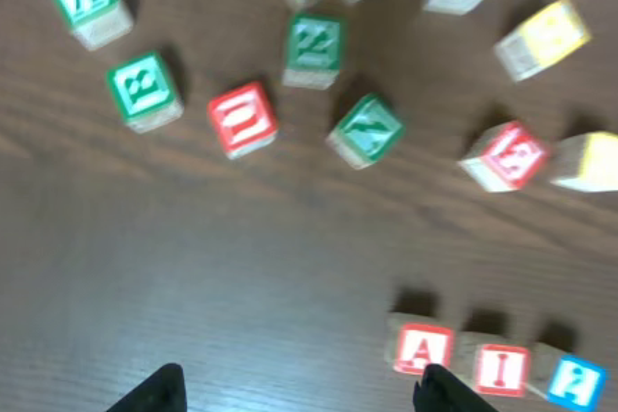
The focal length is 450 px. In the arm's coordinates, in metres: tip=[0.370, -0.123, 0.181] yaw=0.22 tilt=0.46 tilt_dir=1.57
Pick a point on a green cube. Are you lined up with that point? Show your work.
Green cube: pixel (139, 79)
Where the gripper would land: (264, 280)
Offset right in the image ≈ -0.071 m
Offset up in the image ≈ 0.113 m
Image right, in the arm's axes = (cos(yaw), sin(yaw)) = (cos(0.22), sin(0.22)) = (0.976, 0.218)
Image up, in the arm's axes = (-sin(yaw), cos(yaw)) = (-0.218, 0.976)
Move = offset right × image right + offset up × image up = -0.071 × (0.976, 0.218) + 0.113 × (-0.218, 0.976) = (-0.094, 0.095) m
Target = tip + move = (0.370, -0.123) + (-0.094, 0.095) = (0.276, -0.028) m
Distance to move = √((-0.094)² + 0.095²) = 0.134 m
Lined up (within 0.02 m)? 0.134 ≥ 0.02, so no
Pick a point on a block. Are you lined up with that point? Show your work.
Block: pixel (552, 35)
Where the gripper would land: (264, 280)
Offset right in the image ≈ 0.165 m
Offset up in the image ≈ 0.148 m
Image right, in the arm's axes = (cos(yaw), sin(yaw)) = (cos(0.22), sin(0.22)) = (0.976, 0.218)
Image up, in the arm's axes = (-sin(yaw), cos(yaw)) = (-0.218, 0.976)
Move = offset right × image right + offset up × image up = 0.165 × (0.976, 0.218) + 0.148 × (-0.218, 0.976) = (0.129, 0.180) m
Target = tip + move = (0.370, -0.123) + (0.129, 0.180) = (0.499, 0.057) m
Distance to move = √(0.129² + 0.180²) = 0.221 m
Lined up (within 0.02 m)? 0.221 ≥ 0.02, so no
